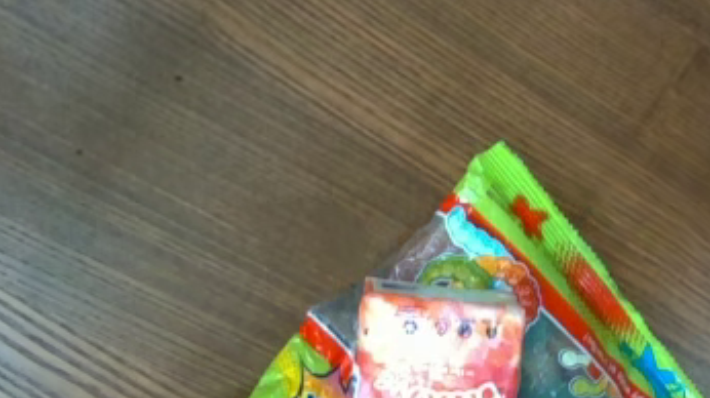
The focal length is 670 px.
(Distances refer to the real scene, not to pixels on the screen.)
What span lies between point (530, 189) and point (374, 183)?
2.29 inches

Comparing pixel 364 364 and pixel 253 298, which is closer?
pixel 364 364

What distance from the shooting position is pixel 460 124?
25.9 centimetres

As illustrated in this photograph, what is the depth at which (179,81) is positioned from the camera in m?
0.247

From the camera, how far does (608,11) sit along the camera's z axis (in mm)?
261

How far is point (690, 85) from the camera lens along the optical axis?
267 mm

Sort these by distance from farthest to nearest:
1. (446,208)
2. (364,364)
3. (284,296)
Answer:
(284,296), (446,208), (364,364)

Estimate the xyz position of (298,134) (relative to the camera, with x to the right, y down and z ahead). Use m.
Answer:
(-0.021, -0.024, 0.252)

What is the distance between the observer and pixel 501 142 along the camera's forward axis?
0.236 meters

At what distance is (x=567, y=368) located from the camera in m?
0.234

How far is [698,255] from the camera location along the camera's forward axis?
0.895 feet

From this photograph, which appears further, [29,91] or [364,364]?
[29,91]

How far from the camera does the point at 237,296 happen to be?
255mm

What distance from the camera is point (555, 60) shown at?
10.26 inches

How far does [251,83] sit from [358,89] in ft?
0.130

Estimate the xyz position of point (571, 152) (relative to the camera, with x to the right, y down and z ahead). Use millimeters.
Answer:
(84, -18, 264)

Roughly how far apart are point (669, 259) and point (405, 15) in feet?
0.473

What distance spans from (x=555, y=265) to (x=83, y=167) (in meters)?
0.176

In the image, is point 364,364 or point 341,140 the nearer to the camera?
point 364,364

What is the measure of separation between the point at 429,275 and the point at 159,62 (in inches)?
4.91

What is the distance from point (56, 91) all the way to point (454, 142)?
0.149 meters

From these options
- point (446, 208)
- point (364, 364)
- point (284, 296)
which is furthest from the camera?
point (284, 296)

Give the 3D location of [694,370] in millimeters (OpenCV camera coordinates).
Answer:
(142, 72, 277)
